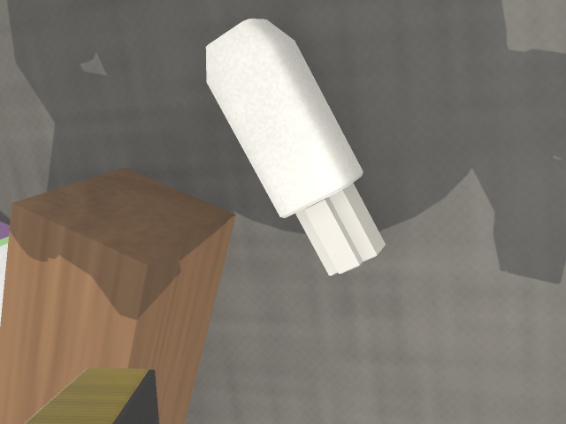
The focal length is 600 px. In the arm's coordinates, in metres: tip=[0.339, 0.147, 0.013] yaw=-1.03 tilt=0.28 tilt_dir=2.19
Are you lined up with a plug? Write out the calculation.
Plug: at (293, 140)
Where the gripper would land: (418, 298)
Gap right in the picture: about -0.023 m
Gap up in the picture: about 0.035 m
Picture right, in the arm's axes = (cos(yaw), sin(yaw)) = (cos(-1.03), sin(-1.03)) = (0.515, -0.857)
Picture up, in the arm's axes = (-sin(yaw), cos(yaw)) = (0.857, 0.515)
Move = gap right * picture right + gap up * picture up = -0.023 * (0.515, -0.857) + 0.035 * (0.857, 0.515) = (0.018, 0.038) m
New position = tip + move = (0.339, 0.147) + (0.018, 0.038) = (0.357, 0.185) m
Length of the move = sqrt(0.018^2 + 0.038^2) = 0.042 m
Lined up (within 0.02 m)? 0.042 >= 0.02, so no
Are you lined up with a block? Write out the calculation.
Block: at (107, 290)
Where the gripper would land: (418, 298)
Gap right in the picture: about -0.053 m
Gap up in the picture: about 0.009 m
Picture right, in the arm's axes = (cos(yaw), sin(yaw)) = (cos(-1.03), sin(-1.03)) = (0.515, -0.857)
Picture up, in the arm's axes = (-sin(yaw), cos(yaw)) = (0.857, 0.515)
Move = gap right * picture right + gap up * picture up = -0.053 * (0.515, -0.857) + 0.009 * (0.857, 0.515) = (-0.020, 0.050) m
New position = tip + move = (0.339, 0.147) + (-0.020, 0.050) = (0.319, 0.197) m
Length of the move = sqrt((-0.020)^2 + 0.050^2) = 0.054 m
Lined up (within 0.02 m)? 0.054 >= 0.02, so no
